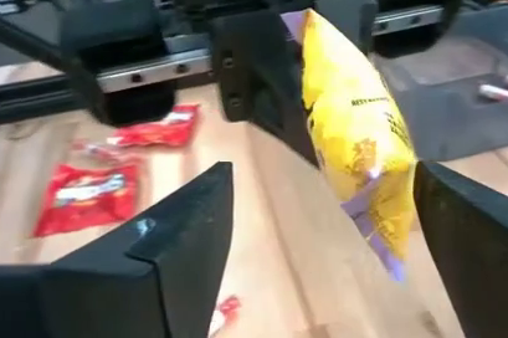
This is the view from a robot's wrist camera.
Someone wants to drag the yellow candy packet at pixel 355,122 to the red candy packet at pixel 168,133. Do they drag it right or left in the picture?
Left.

Is the red candy packet at pixel 168,133 supposed to come closer to the camera or go farther from the camera to get to the yellow candy packet at pixel 355,122?
Closer.

